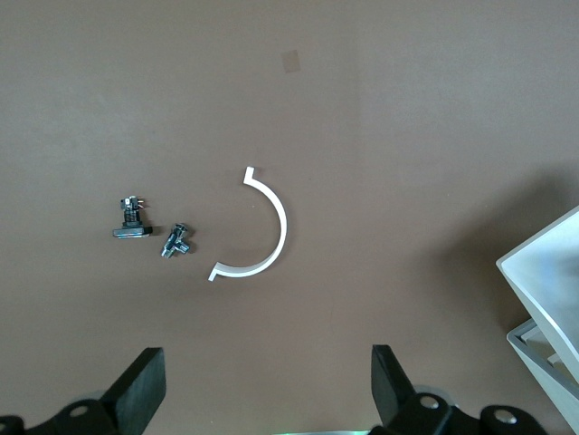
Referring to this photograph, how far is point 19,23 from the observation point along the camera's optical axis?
1.743 feet

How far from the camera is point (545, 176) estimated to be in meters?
0.54

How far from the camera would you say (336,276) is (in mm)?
589

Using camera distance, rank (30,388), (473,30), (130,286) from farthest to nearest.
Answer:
(30,388), (130,286), (473,30)

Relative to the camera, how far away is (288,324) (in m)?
0.61

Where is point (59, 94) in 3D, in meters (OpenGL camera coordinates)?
(-0.369, 0.200, -0.550)

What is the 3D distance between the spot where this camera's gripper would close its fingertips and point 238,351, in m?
0.50

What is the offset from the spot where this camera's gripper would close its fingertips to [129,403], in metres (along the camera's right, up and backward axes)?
(-0.045, 0.000, 0.046)

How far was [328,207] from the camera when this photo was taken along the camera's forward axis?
22.32 inches

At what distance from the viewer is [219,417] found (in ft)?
2.14

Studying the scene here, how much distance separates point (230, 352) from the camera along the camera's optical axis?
624mm

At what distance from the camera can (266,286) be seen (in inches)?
23.52

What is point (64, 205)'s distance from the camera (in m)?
0.58

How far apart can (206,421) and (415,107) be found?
2.174ft

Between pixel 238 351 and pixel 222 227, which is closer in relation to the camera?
pixel 222 227

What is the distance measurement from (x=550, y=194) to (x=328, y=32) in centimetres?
42.6

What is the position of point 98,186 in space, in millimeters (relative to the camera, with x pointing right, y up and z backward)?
(-321, 58, -576)

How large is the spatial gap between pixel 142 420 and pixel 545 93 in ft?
2.10

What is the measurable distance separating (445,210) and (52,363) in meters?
0.75

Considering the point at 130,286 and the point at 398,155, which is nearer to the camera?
the point at 398,155

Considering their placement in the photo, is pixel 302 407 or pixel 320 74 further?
pixel 302 407

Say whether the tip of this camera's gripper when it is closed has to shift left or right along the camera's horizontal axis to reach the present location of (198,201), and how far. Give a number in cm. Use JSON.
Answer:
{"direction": "left", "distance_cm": 14.3}

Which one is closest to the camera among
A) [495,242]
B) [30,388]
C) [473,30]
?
[473,30]

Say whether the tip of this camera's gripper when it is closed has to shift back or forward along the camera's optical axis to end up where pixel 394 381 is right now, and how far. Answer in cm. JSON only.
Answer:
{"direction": "back", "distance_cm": 4.6}

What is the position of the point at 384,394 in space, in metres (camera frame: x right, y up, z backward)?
(0.034, -0.063, -0.127)

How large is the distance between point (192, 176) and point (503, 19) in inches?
20.43

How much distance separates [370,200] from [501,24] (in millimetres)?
314
